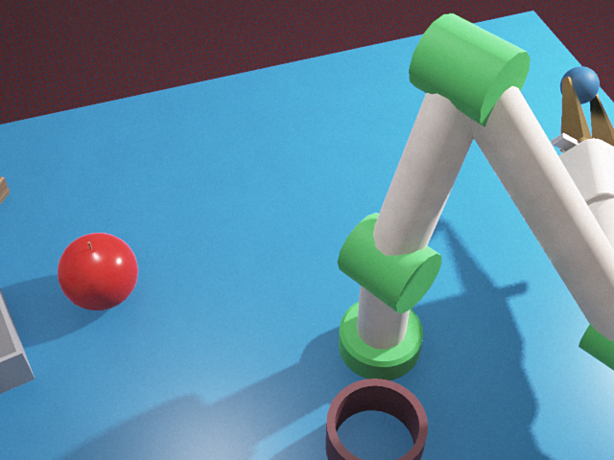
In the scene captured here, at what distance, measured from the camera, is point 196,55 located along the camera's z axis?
2130 mm

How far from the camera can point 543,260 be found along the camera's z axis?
3.048 feet

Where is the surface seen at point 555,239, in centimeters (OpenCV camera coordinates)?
(20.3, 0.7, 67.7)

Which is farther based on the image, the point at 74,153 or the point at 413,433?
the point at 74,153

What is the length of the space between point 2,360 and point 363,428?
350 mm

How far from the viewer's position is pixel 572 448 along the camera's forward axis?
78.4 cm

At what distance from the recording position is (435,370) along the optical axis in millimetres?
838

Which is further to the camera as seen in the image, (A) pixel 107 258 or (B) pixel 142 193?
(B) pixel 142 193

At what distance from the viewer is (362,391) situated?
777 millimetres

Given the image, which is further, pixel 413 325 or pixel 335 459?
pixel 413 325

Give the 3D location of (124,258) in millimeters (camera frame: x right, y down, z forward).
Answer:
(-187, 29, 851)

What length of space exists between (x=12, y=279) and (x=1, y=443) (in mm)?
197

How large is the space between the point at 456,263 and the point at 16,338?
46.9cm

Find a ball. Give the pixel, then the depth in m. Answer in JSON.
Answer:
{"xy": [583, 82], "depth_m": 0.860}

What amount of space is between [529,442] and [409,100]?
0.50 m

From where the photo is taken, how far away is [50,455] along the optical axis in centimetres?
77.9

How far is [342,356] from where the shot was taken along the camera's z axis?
2.754ft

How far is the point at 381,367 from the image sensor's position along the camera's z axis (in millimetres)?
805
